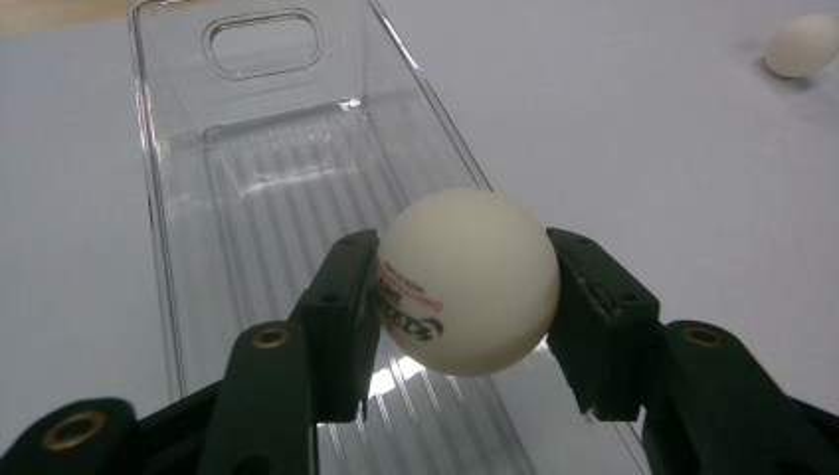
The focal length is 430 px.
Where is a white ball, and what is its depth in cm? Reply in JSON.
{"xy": [467, 285], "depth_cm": 7.0}
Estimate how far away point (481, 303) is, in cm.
6.9
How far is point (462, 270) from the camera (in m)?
0.070
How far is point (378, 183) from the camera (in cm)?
23.1
